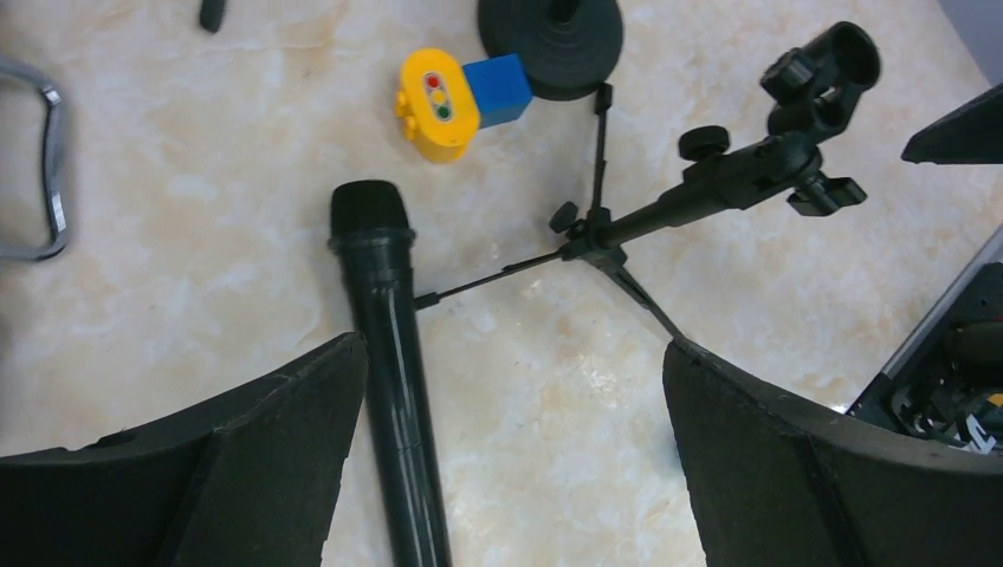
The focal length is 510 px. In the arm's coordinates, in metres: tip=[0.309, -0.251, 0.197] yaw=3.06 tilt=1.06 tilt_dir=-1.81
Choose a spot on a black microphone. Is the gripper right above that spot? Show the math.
Black microphone: at (370, 229)
Spot straight below the gripper: (430, 362)
Offset right in the picture ~ -0.041 m
Offset up in the picture ~ 0.068 m
Picture right, in the arm's axes = (cos(yaw), sin(yaw)) = (cos(3.06), sin(3.06)) = (-0.997, 0.082)
Picture up, in the arm's axes = (-sin(yaw), cos(yaw)) = (-0.082, -0.997)
Move = offset right * picture right + offset up * picture up = -0.041 * (-0.997, 0.082) + 0.068 * (-0.082, -0.997) = (0.035, -0.071) m
Goal = tip + move = (0.309, -0.251) + (0.035, -0.071) = (0.344, -0.322) m
Length of the move = sqrt(0.035**2 + (-0.071)**2) = 0.079 m
Lined up (within 0.02 m)? 0.079 >= 0.02, so no
